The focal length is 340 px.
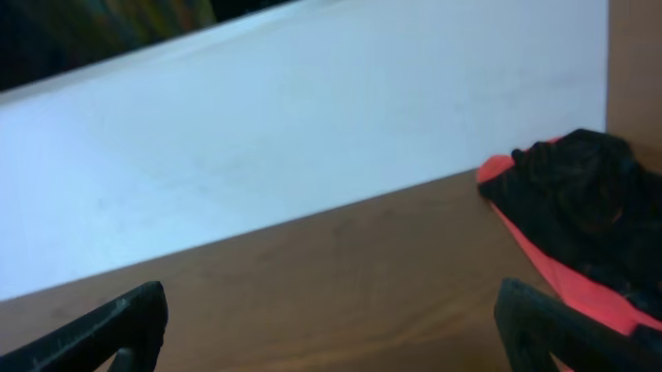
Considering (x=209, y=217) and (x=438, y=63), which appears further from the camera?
(x=209, y=217)

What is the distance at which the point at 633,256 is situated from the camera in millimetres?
358

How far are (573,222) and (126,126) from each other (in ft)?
2.261

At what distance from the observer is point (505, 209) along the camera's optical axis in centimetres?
49.8

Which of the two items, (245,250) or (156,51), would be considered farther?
(245,250)

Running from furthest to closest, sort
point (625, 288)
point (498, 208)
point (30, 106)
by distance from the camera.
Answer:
point (30, 106) → point (498, 208) → point (625, 288)

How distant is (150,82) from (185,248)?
323 millimetres

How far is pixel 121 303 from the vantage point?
0.255ft

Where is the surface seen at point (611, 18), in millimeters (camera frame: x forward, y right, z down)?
(556, 474, -278)

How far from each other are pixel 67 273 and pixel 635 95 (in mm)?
1103

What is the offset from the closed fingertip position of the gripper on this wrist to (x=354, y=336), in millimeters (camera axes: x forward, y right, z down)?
(287, 30, 139)

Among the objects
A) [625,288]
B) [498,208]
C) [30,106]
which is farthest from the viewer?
[30,106]

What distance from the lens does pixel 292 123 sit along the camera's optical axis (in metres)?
0.585

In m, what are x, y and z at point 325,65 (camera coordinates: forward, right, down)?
(0.551, -0.004, -0.196)

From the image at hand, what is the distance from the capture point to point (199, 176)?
61.4 centimetres

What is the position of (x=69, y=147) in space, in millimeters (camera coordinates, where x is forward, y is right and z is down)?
(580, -450, -65)

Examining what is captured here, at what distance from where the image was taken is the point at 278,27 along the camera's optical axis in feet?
1.723

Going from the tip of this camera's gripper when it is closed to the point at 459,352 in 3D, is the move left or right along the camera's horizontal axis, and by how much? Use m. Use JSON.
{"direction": "right", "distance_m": 0.131}

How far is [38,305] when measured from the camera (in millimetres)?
645

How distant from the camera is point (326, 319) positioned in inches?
16.35

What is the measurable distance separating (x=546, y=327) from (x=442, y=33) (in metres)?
0.561

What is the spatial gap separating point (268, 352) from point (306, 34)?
1.508 ft

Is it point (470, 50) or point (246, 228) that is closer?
point (470, 50)

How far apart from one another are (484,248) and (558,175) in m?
0.171

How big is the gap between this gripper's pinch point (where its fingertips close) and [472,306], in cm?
33.9

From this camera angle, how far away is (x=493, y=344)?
32.8cm

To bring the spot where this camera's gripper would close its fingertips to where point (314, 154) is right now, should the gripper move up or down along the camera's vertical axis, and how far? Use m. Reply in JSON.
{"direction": "up", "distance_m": 0.089}
